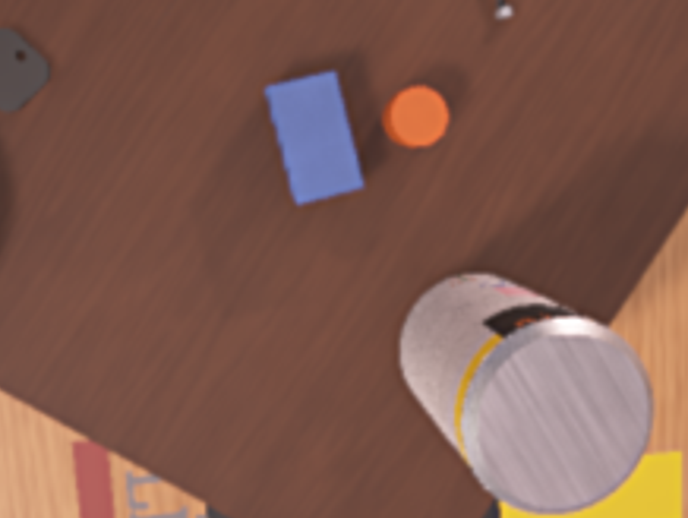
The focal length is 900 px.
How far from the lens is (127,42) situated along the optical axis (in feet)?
1.227

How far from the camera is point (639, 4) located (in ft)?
1.296

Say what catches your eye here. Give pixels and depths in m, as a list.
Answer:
- cap [415,118]: 0.368 m
- block [314,137]: 0.364 m
- can [528,393]: 0.281 m

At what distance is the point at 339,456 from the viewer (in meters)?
0.402

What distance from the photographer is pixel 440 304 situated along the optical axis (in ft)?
1.193

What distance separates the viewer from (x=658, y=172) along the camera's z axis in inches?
15.93

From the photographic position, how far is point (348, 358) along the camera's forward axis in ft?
1.306

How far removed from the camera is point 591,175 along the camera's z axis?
15.80 inches
